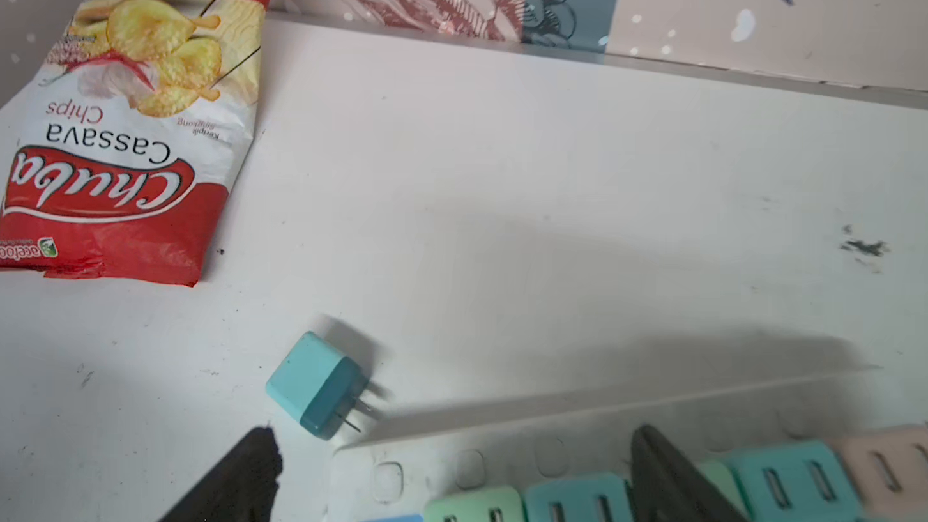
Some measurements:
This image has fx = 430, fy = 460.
The side of the image the strip must move toward to reach the plug is the left.
toward the strip, the camera-relative depth direction for the plug: closer
Vertical direction in the photo, the plug to the strip: down.
